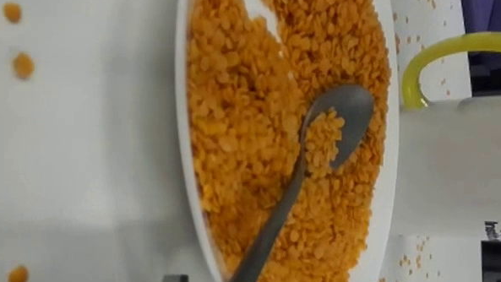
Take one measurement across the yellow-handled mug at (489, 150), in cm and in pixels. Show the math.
Real span ≈ 10.5 cm
Edge pixels: (483, 239), (497, 32)
Span in the image = √((497 - 483)² + (239 - 32)²) = 207 px
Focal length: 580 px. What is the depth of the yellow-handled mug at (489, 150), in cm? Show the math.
Distance = focal length × real span / span in the image = 580 × 10.5 / 207 = 29.4 cm
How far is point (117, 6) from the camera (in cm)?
13.7
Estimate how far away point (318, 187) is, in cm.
22.4
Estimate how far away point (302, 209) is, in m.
0.21
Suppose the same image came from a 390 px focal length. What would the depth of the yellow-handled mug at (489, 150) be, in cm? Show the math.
Distance = focal length × real span / span in the image = 390 × 10.5 / 207 = 19.8 cm
